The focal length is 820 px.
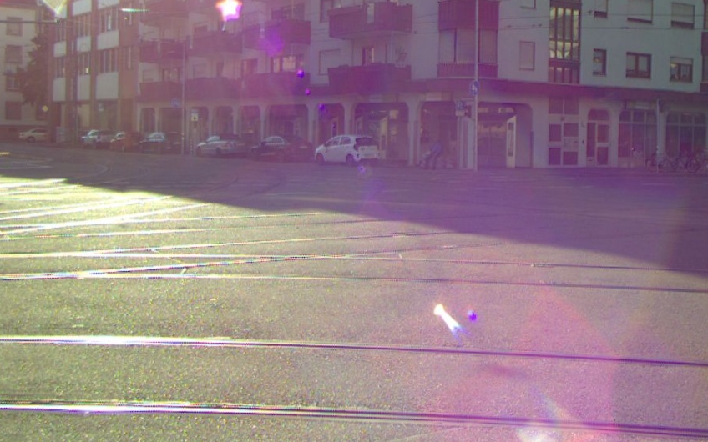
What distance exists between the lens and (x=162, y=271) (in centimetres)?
868

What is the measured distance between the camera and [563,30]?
40.2m

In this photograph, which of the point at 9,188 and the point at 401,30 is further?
the point at 401,30

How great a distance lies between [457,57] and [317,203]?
21.4 meters

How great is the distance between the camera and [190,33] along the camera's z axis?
51502 millimetres

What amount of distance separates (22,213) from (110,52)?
57.2 meters

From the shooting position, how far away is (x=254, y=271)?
8485 millimetres

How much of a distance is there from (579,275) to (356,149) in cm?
3055

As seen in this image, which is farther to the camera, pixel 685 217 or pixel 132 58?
pixel 132 58

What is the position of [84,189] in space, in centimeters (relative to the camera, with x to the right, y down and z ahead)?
(-573, -65, 1743)

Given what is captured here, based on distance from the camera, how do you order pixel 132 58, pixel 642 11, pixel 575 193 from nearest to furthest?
pixel 575 193
pixel 642 11
pixel 132 58

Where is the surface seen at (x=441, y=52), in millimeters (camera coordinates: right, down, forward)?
(3882, -7207, 36021)

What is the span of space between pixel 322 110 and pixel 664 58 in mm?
19820

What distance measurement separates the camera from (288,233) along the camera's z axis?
38.1ft

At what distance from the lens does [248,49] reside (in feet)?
163

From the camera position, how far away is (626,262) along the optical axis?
9.75 meters

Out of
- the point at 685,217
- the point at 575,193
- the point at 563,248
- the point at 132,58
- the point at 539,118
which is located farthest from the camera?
the point at 132,58

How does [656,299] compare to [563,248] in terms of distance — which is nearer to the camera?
[656,299]

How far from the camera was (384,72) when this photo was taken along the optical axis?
38.1 meters

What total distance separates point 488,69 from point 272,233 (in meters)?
26.0

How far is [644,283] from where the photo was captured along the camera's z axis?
28.0ft

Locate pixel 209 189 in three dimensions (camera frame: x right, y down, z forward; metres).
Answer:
(-3.25, -0.69, 18.45)

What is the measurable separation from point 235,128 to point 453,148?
1943 centimetres
